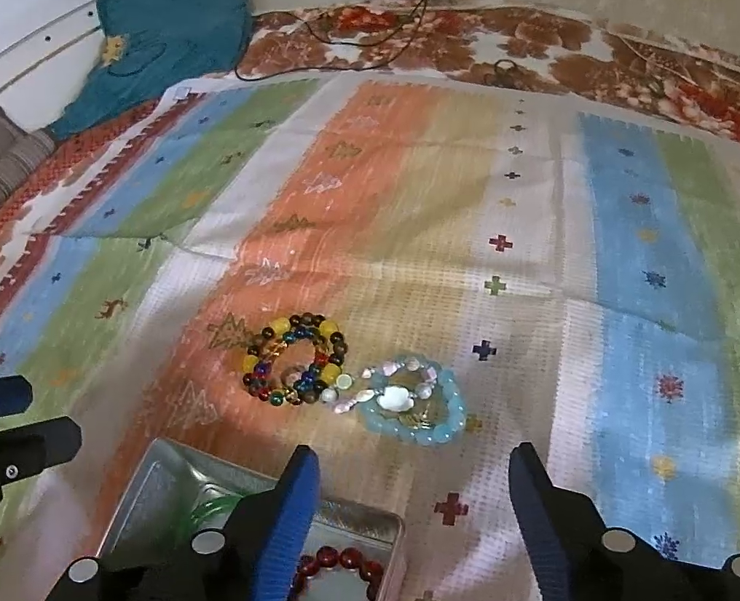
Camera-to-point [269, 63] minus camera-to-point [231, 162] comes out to 9.6 inches.
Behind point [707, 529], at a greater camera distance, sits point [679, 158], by 11.1 inches.
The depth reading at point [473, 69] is 26.1 inches.
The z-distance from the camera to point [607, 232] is 14.8 inches.
